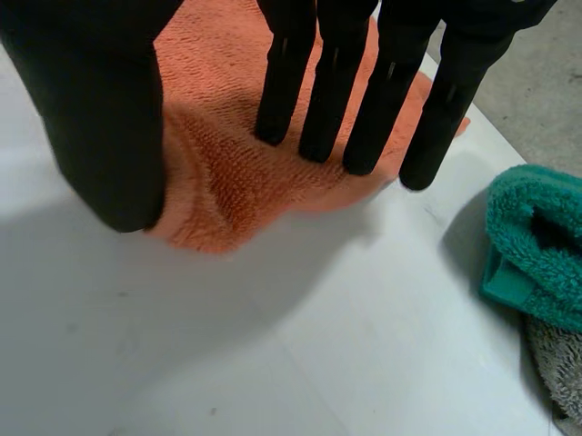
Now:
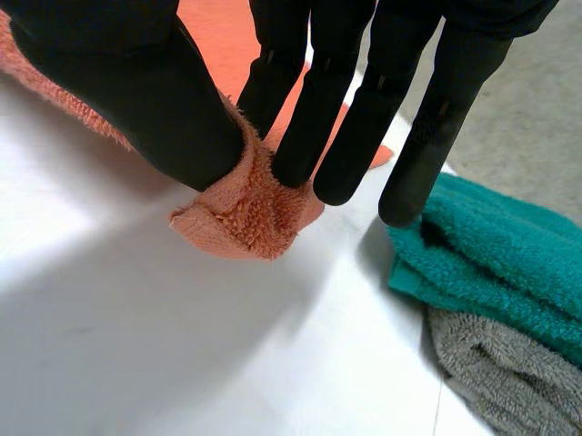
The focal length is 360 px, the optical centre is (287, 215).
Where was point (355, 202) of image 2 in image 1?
[437, 190]
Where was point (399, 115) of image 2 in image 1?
[477, 107]
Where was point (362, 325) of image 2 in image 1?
[451, 337]
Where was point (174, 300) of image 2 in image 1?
[229, 278]
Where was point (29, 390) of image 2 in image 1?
[37, 373]
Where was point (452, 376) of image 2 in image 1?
[568, 417]
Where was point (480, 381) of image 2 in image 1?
out of view
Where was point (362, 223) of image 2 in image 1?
[446, 215]
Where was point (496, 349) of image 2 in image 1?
out of view
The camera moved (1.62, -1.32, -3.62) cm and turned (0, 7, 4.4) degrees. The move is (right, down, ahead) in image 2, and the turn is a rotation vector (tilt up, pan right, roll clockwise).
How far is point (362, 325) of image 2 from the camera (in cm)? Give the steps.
In image 1: (451, 337)
Lens distortion: small
Without the rotation = (451, 337) rotated by (0, -7, -4.4) degrees = (409, 321)
Parallax in x = 409 − 362 = 47 px
Pixels from centre = 409 − 287 = 122 px
Depth = (focal length × move right − pixels from centre × move ahead) ÷ parallax = (360 × 1.62 − 122 × (-3.62)) ÷ 47 = (583.2 − (-441.64)) ÷ 47 = 1024.84 ÷ 47 = 21.8 cm
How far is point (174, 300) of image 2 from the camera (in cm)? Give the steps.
In image 1: (229, 278)
Lens distortion: small
Without the rotation = (229, 278) rotated by (0, -7, -4.4) degrees = (188, 286)
Parallax in x = 188 − 174 = 14 px
Pixels from centre = 188 − 287 = -99 px
Depth = (focal length × move right − pixels from centre × move ahead) ÷ parallax = (360 × 1.62 − (-99) × (-3.62)) ÷ 14 = (583.2 − 358.38) ÷ 14 = 224.82 ÷ 14 = 16.1 cm
